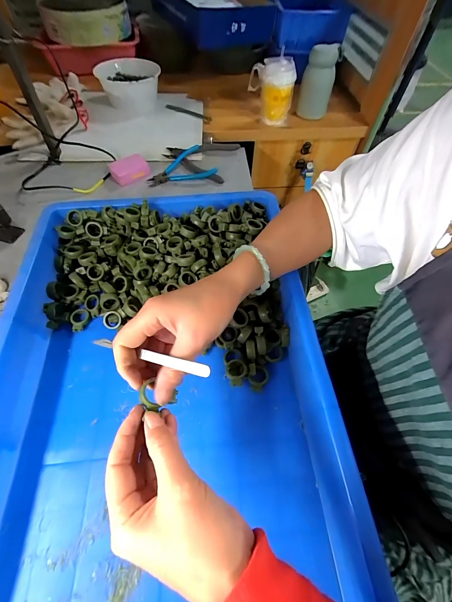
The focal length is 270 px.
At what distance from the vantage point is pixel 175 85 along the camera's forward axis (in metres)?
0.845

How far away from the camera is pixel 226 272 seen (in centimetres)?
27.7

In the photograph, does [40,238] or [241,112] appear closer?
[40,238]

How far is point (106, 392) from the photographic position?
34.8 cm

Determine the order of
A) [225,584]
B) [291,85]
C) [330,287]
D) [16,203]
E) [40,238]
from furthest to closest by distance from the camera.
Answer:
1. [330,287]
2. [291,85]
3. [16,203]
4. [40,238]
5. [225,584]

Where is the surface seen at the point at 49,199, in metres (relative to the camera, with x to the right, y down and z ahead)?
(-0.374, -0.214, 0.573)

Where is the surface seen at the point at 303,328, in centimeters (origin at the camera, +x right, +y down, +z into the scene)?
(9.2, 3.3, 32.3)

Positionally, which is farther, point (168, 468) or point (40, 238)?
point (40, 238)

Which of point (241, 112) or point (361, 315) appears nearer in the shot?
point (361, 315)

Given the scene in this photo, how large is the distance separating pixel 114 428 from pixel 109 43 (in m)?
1.130

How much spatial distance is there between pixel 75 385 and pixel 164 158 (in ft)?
1.766

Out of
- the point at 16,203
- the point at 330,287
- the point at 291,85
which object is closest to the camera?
the point at 16,203

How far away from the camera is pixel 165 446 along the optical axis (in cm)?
20.2

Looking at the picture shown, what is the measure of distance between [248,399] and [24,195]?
2.005 feet

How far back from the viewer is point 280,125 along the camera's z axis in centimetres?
72.4

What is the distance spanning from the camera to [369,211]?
0.289 metres

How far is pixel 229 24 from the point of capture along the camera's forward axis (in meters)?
0.708

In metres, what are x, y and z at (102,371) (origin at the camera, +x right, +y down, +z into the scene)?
(-0.165, 0.094, 0.362)

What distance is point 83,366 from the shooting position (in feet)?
1.195

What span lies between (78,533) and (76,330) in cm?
23.5

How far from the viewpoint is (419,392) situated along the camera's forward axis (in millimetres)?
253

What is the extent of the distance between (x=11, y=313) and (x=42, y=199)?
35.5 cm

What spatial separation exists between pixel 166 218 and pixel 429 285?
1.162ft
